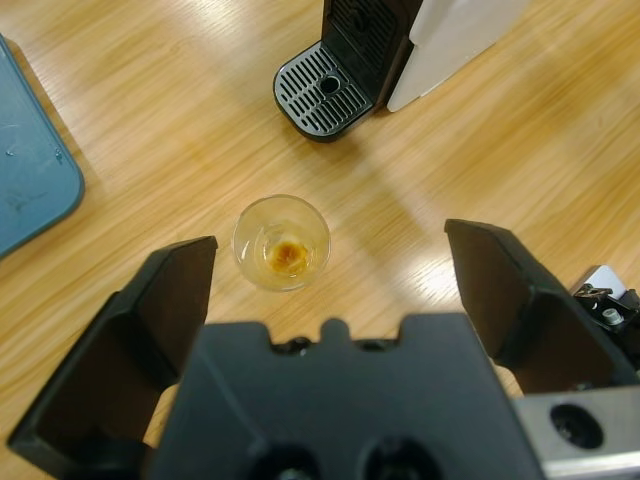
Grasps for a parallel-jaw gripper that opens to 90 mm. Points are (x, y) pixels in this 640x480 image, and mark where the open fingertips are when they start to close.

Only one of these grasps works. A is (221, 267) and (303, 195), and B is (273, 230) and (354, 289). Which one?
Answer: A

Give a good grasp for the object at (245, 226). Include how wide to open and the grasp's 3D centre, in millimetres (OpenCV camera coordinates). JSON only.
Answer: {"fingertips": [[281, 226], [314, 188]], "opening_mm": 43, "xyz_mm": [-24, -44, 253]}

